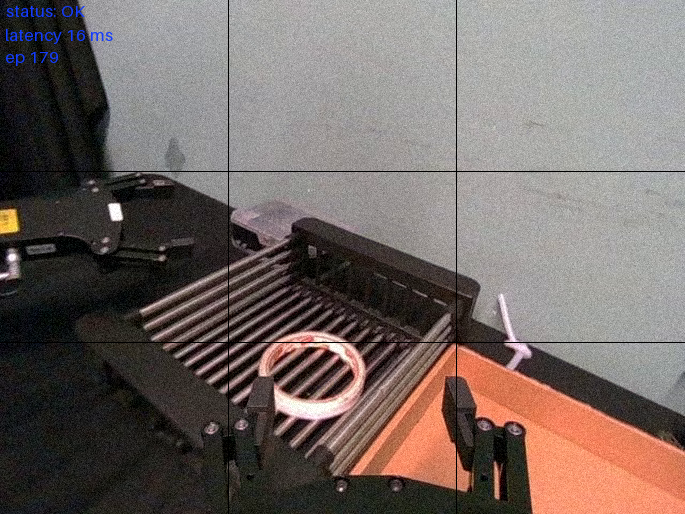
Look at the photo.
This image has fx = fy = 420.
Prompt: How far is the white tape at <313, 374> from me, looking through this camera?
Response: Approx. 14.9 inches.

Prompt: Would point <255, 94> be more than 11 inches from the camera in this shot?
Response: Yes.

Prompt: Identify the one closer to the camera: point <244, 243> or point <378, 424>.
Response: Point <378, 424>.

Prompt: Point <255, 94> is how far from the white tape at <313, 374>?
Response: Approx. 16.5 inches.

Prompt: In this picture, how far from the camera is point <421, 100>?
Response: Approx. 17.4 inches.

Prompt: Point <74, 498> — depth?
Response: Approx. 11.1 inches.

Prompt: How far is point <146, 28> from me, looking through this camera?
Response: Approx. 28.3 inches.

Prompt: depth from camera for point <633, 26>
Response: Approx. 12.4 inches.

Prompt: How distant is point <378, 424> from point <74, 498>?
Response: Approx. 8.3 inches.

